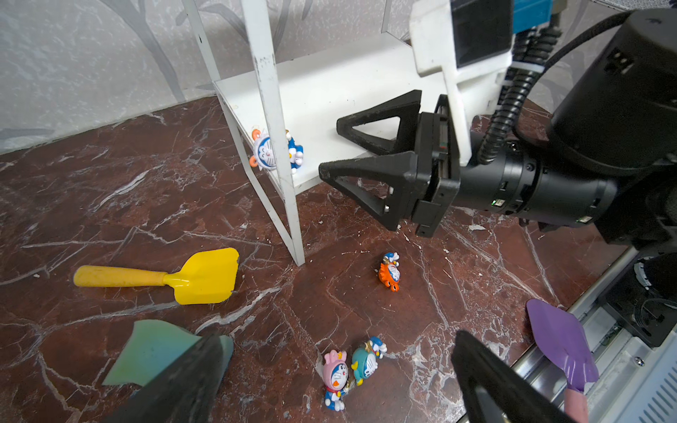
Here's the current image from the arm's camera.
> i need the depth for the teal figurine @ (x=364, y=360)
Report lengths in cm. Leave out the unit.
26.8
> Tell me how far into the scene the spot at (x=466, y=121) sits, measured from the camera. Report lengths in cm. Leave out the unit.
14.5
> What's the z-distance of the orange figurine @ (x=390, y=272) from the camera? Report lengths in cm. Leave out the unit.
32.3
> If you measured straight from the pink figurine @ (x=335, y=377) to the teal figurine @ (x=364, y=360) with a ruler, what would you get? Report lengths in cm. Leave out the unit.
3.6
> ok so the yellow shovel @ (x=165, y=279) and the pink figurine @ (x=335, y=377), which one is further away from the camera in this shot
yellow shovel
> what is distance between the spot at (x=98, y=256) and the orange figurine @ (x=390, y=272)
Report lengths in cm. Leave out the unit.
42.5
